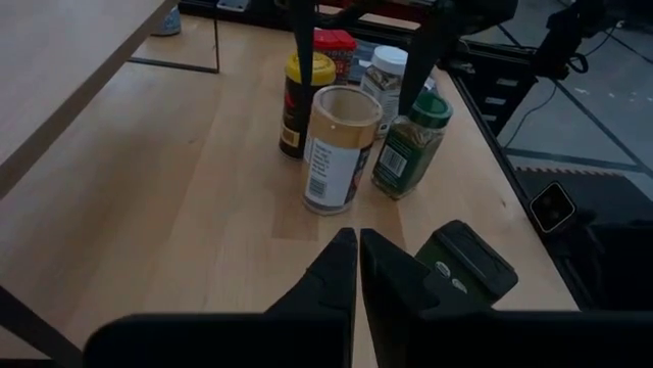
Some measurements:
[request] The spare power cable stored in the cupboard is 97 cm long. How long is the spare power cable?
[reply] 97 cm
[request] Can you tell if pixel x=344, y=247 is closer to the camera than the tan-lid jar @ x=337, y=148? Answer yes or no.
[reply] Yes.
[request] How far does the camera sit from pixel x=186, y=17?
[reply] 0.587m.
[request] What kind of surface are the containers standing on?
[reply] A light wooden tabletop
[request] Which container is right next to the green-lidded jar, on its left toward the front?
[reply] The container with the tan lid is next to the green-lidded jar.
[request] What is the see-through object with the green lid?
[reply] A jar of dried herbs or seasoning
